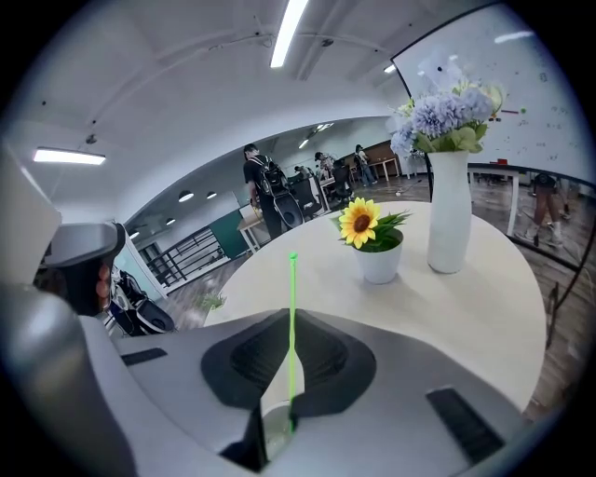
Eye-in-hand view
Q1. How far is the surface at (216, 129) from me, looking through this camera? Answer in cm.
A1. The scene depth at the surface at (216, 129) is 207 cm.

Q2. How far apart, point to point, are the surface at (386, 326) and the surface at (405, 191)? Answer in cm.
A2. The vector from the surface at (386, 326) to the surface at (405, 191) has a length of 362 cm.

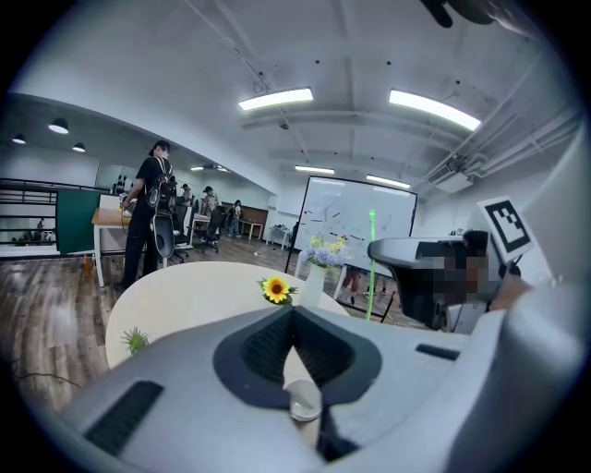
Q3. How far is the surface at (382, 233) from me, looking through this camera? Answer in cm.
A3. The scene depth at the surface at (382, 233) is 122 cm.

Q4. How far apart, point to point, are the surface at (382, 233) and the surface at (167, 249)? Answer in cm.
A4. The vector from the surface at (382, 233) to the surface at (167, 249) has a length of 218 cm.

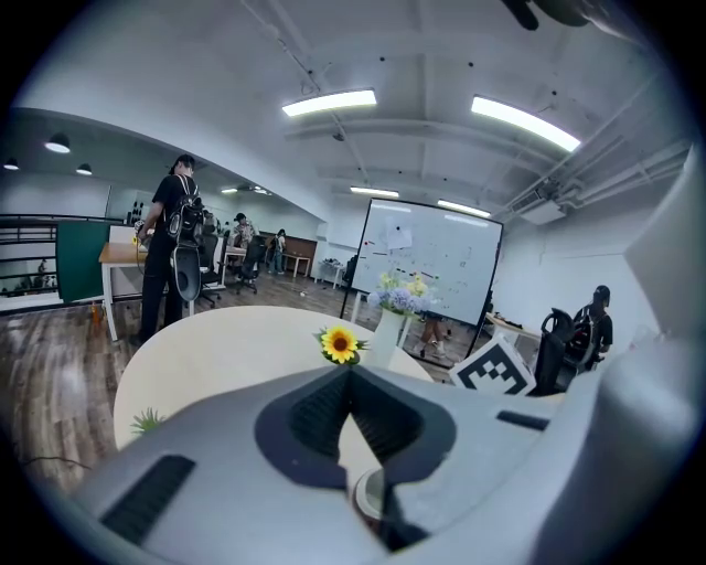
Q5. How far is the surface at (338, 281) from me, looking through this camera? Answer in cm.
A5. The scene depth at the surface at (338, 281) is 482 cm.

Q6. How far apart, point to point, are the surface at (494, 247) and the surface at (275, 204)? Answer in cm.
A6. The vector from the surface at (494, 247) to the surface at (275, 204) has a length of 535 cm.

